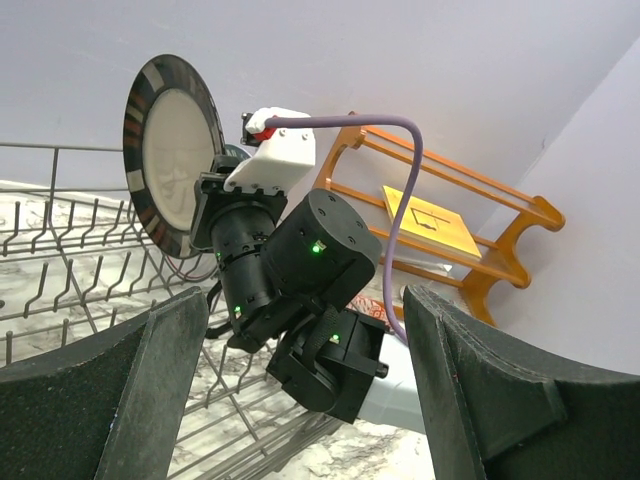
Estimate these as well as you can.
Input: What's the z-distance of point (60, 137) from the camera? [centimeters] A rough figure will do. Return JSON.
Output: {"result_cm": 63}
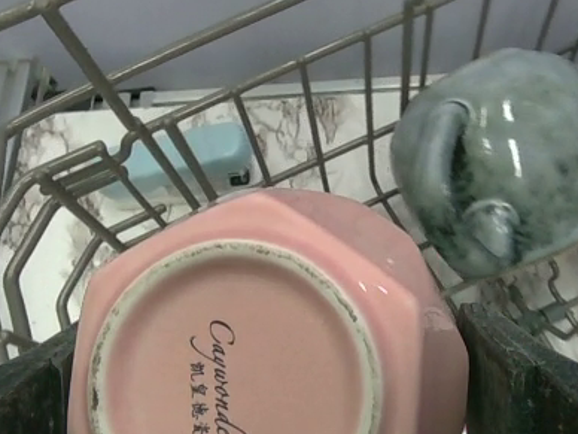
Input: What's the z-distance of point (259, 184) from the camera? [centimeters] A rough figure will do. Return JSON.
Output: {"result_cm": 38}
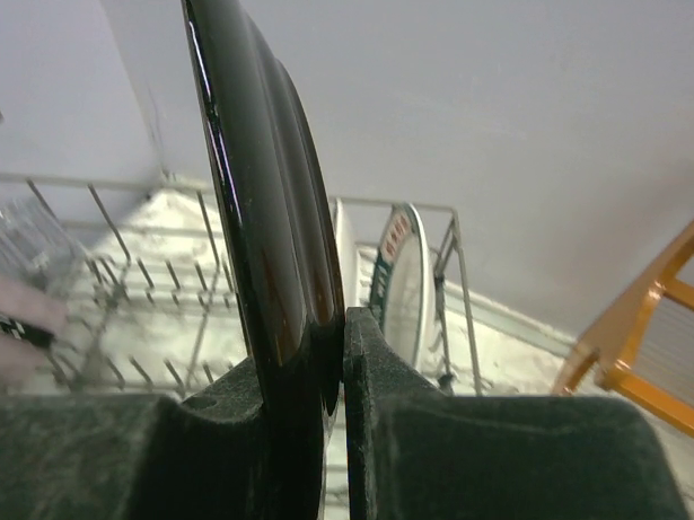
Input: What's the z-distance of point (89, 359) from the camera? [centimeters] A rough figure will do. Return JSON.
Output: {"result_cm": 48}
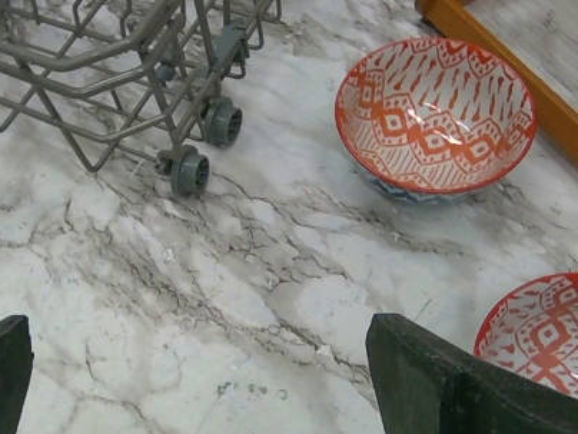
Input: What's the z-distance of point (575, 331) from the camera? [centimeters] A rough figure will do. Return JSON.
Output: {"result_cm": 33}
